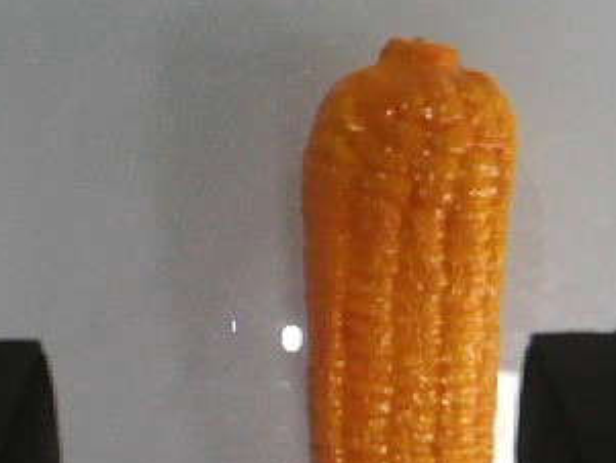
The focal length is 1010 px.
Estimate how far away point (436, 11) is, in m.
0.253
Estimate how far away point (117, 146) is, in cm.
25.9
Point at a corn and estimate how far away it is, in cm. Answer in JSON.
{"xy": [408, 154], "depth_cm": 21.1}
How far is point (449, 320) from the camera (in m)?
0.210
